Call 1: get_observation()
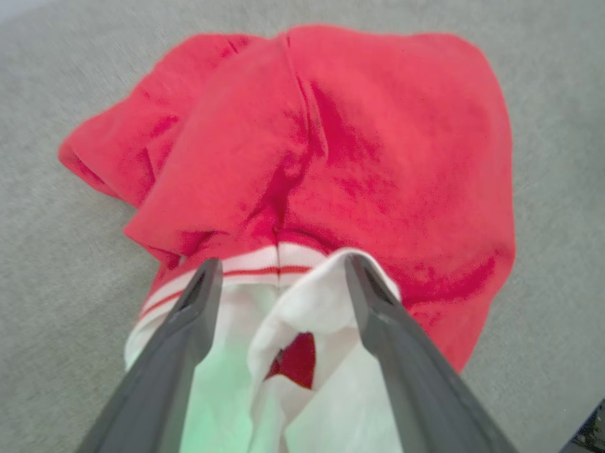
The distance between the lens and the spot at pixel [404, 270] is 13.3 cm.
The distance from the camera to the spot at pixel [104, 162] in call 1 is 14.8 cm.
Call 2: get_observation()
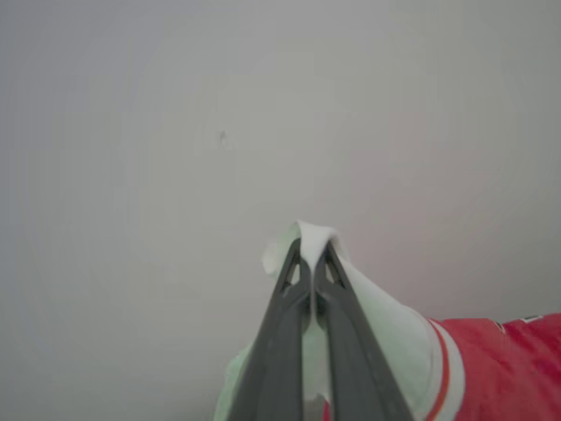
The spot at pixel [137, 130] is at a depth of 30.6 cm.
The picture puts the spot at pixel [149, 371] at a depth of 45.4 cm.
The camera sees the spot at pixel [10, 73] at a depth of 30.3 cm.
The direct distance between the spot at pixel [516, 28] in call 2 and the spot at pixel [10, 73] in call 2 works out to 48.8 cm.
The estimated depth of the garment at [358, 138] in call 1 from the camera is 12.2 cm.
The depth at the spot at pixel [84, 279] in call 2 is 39.4 cm.
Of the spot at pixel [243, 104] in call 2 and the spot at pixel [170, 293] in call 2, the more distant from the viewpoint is the spot at pixel [170, 293] in call 2.
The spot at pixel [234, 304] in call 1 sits 12.1 cm from the camera.
